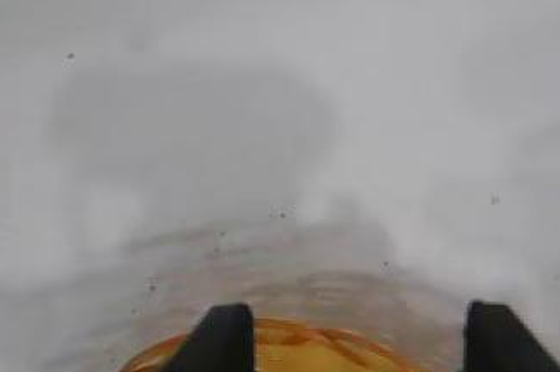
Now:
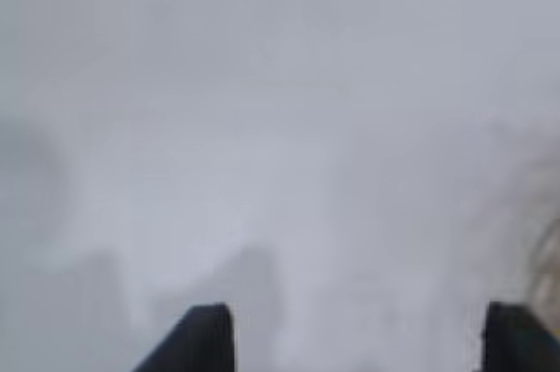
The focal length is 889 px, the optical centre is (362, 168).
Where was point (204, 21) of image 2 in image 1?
out of view
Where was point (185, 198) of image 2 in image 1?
out of view
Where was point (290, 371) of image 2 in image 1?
out of view
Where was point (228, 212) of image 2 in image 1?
out of view
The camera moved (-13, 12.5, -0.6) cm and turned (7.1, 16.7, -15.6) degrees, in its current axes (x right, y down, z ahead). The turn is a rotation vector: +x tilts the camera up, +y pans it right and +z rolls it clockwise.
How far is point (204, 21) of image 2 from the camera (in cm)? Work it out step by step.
Same point in image 1: out of view, so can't triangulate
Depth ≈ 23.6 cm
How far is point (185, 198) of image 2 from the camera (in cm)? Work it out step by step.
Same point in image 1: out of view, so can't triangulate
Depth ≈ 22.8 cm
